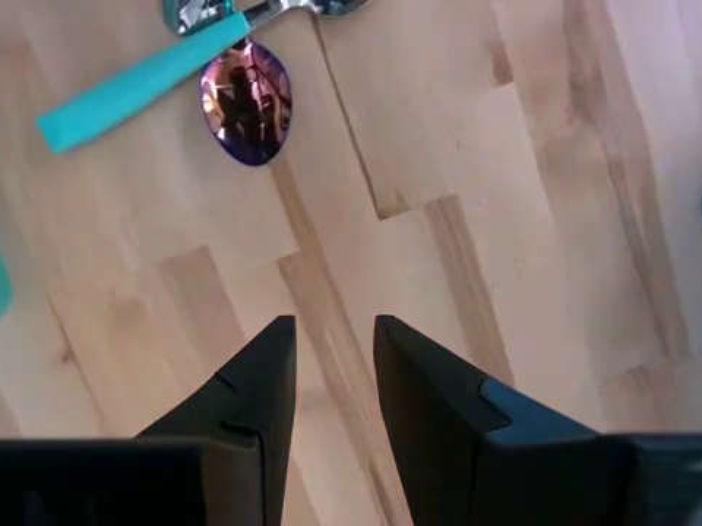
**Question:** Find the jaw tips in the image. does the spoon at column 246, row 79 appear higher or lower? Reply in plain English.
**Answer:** In the image, the spoon at column 246, row 79 appears higher than the jaw tips.

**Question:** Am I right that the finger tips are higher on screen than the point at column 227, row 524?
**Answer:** Yes.

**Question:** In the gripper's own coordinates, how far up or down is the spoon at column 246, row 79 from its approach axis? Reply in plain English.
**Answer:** The gripper should go 57 mm up.

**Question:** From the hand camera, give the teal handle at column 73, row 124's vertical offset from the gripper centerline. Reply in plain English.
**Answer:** Roughly 38 mm up.

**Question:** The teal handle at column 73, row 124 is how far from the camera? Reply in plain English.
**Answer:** Looks like 223 mm.

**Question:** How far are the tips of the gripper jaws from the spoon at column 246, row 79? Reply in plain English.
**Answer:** Estimated at 151 mm.

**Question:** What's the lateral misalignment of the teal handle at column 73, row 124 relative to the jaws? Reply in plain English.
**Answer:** It comes to 118 mm left.

